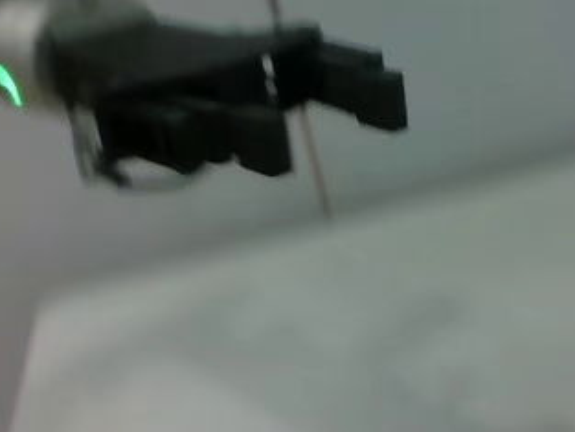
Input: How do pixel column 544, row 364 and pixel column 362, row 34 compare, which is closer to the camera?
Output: pixel column 544, row 364
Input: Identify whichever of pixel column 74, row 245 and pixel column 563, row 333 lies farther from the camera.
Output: pixel column 74, row 245
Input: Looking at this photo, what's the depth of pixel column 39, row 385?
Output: 72.4 cm
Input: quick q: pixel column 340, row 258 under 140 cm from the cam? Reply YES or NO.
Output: YES
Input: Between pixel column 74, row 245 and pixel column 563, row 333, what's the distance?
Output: 38.1 cm
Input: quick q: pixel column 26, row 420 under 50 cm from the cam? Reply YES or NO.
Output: NO
